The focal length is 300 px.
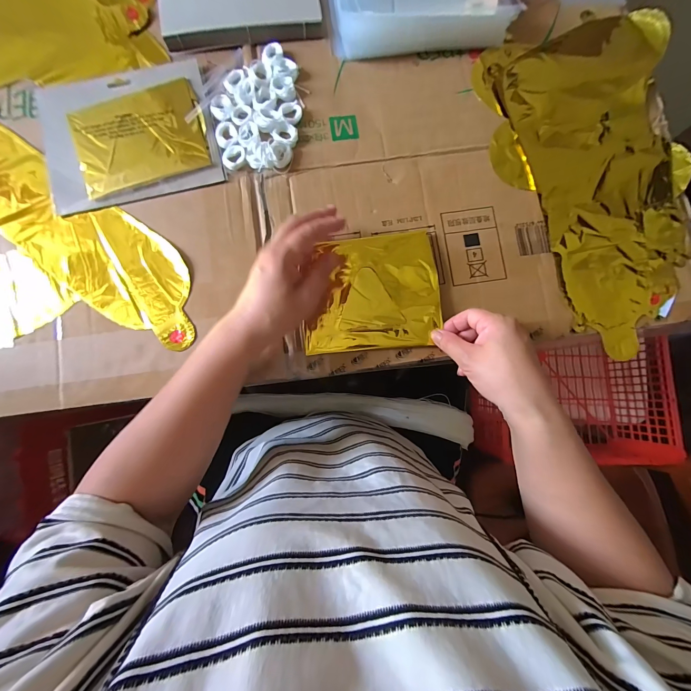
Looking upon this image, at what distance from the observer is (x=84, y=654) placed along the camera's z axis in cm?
14.6

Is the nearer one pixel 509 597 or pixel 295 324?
pixel 509 597

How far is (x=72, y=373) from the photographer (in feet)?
1.091

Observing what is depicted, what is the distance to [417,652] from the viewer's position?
0.467 ft

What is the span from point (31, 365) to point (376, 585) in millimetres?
418

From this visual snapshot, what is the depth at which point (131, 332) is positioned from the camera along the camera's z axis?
1.101ft

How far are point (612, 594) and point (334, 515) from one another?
227 millimetres

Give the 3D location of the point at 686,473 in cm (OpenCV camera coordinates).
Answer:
(71.9, 27.0, 63.2)

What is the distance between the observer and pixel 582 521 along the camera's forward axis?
9.82 inches

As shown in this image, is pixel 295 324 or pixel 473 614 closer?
pixel 473 614

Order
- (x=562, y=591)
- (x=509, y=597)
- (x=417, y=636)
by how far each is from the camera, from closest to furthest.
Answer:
(x=417, y=636), (x=509, y=597), (x=562, y=591)

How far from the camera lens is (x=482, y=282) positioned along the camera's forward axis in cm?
35.4

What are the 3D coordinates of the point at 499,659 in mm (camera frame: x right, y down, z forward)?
(74, 151, 144)

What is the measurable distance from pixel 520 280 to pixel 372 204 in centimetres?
19.8

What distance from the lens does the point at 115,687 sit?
12.9cm

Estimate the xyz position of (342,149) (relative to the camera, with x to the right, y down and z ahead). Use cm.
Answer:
(-0.4, -24.0, 36.7)

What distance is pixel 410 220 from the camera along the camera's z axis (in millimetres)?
358

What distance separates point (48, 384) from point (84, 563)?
0.745ft

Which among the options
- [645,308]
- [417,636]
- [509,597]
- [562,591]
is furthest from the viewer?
[645,308]

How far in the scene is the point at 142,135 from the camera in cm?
35.8

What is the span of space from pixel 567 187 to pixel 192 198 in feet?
1.477

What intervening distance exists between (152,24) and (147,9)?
24 millimetres

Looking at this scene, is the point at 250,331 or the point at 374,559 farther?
the point at 250,331
